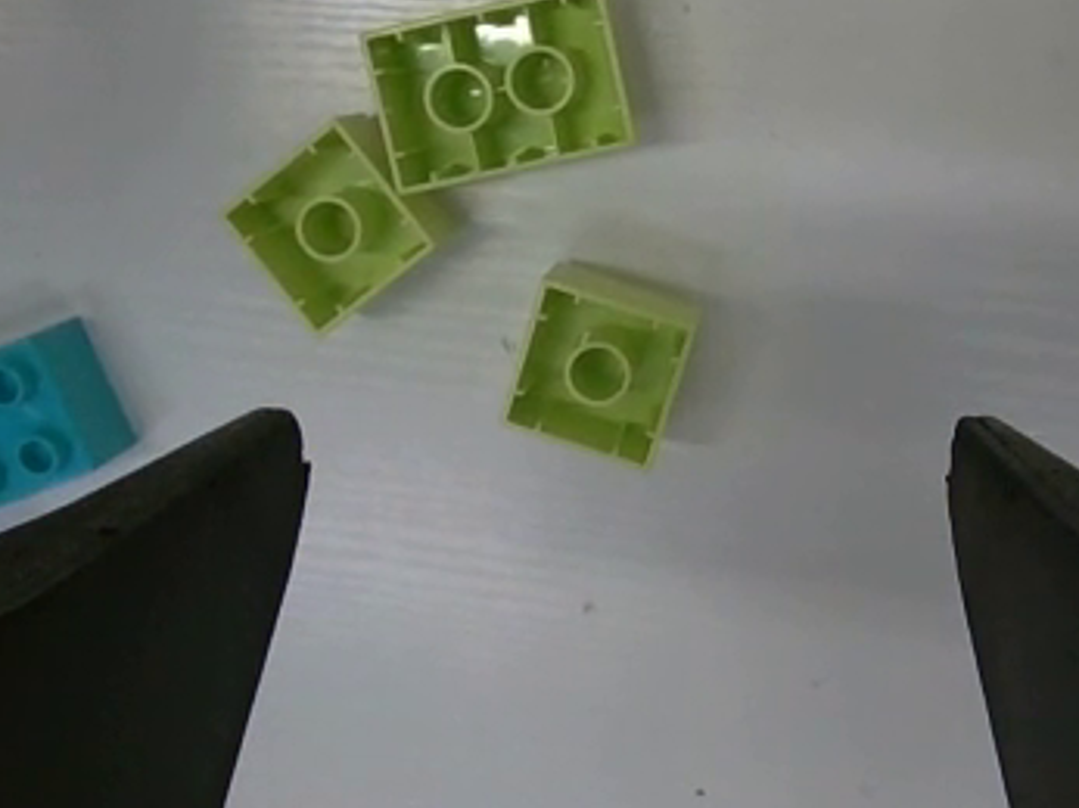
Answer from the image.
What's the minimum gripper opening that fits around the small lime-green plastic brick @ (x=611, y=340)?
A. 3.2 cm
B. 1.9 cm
A

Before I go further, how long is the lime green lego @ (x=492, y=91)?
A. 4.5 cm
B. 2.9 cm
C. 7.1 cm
A

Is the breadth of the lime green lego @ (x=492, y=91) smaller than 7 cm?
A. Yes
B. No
A

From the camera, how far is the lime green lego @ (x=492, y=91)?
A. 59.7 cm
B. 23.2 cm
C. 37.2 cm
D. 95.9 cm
B

